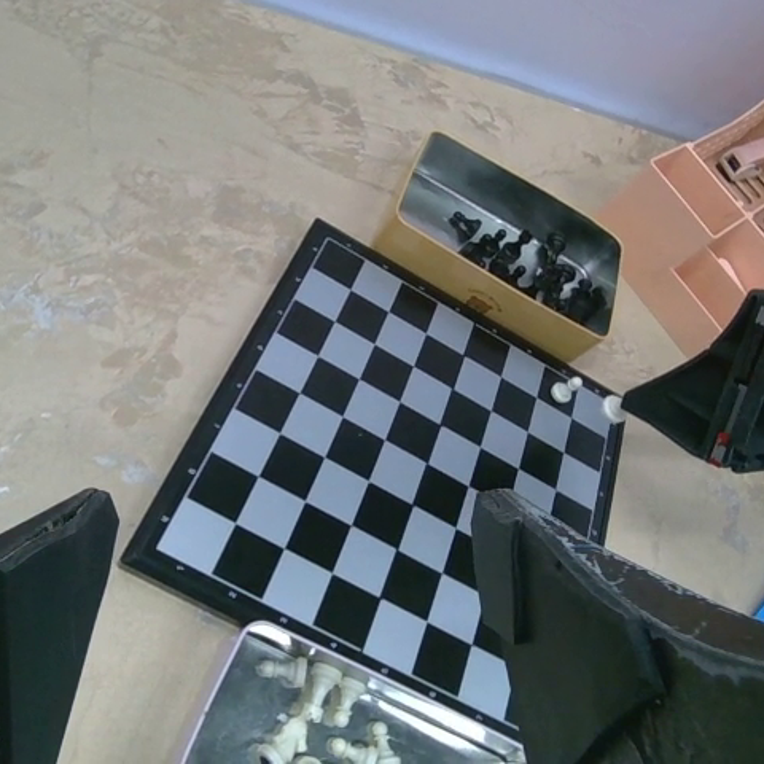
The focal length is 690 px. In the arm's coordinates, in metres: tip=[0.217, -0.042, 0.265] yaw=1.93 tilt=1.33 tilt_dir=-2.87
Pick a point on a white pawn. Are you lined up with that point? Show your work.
White pawn: at (349, 688)
Spot straight below the gripper: (156, 648)
Error right in the image ≈ 0.105 m
Error up in the image ≈ -0.017 m
Image right, in the arm's axes = (cos(yaw), sin(yaw)) = (cos(1.93), sin(1.93)) = (-0.352, 0.936)
Image up, in the arm's axes = (-sin(yaw), cos(yaw)) = (-0.936, -0.352)
Move = error right · image right + error up · image up = 0.105 · (-0.352, 0.936) + (-0.017) · (-0.936, -0.352) = (-0.021, 0.104) m
Goal = tip + move = (0.217, -0.042) + (-0.021, 0.104) = (0.196, 0.062) m
Distance to move = √((-0.021)² + 0.104²) = 0.106 m
Lined up (within 0.02 m)? 0.106 ≥ 0.02, so no
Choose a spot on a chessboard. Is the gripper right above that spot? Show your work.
Chessboard: at (385, 413)
Spot straight below the gripper: (156, 648)
Error right in the image ≈ 0.128 m
Error up in the image ≈ 0.152 m
Image right, in the arm's axes = (cos(yaw), sin(yaw)) = (cos(1.93), sin(1.93)) = (-0.352, 0.936)
Image up, in the arm's axes = (-sin(yaw), cos(yaw)) = (-0.936, -0.352)
Move = error right · image right + error up · image up = 0.128 · (-0.352, 0.936) + 0.152 · (-0.936, -0.352) = (-0.187, 0.066) m
Goal = tip + move = (0.217, -0.042) + (-0.187, 0.066) = (0.030, 0.024) m
Distance to move = √((-0.187)² + 0.066²) = 0.198 m
Lined up (within 0.02 m)? 0.198 ≥ 0.02, so no
